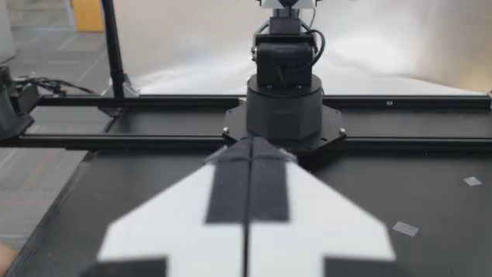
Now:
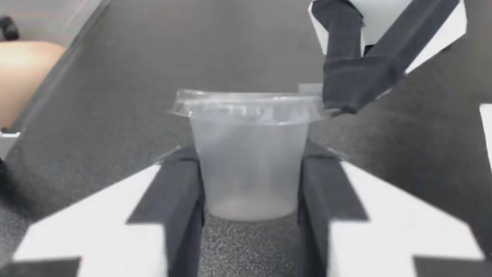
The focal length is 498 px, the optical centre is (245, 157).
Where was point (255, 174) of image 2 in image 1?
out of view
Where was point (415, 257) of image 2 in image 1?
on the gripper
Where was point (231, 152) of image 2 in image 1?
out of view
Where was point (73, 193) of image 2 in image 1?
out of view
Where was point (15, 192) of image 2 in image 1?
out of view
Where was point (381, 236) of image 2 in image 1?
on the gripper
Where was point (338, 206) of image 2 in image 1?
on the gripper
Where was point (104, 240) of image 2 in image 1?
on the gripper
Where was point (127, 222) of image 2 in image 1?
on the gripper
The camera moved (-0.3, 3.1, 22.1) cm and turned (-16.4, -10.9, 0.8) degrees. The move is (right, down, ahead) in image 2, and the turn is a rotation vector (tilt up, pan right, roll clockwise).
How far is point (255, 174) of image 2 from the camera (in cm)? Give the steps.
Same point in image 1: out of view, so can't triangulate
Depth ≈ 10.7 cm
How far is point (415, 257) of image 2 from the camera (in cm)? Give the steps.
Same point in image 1: it moves with the camera, so can't triangulate
Depth ≈ 6.2 cm
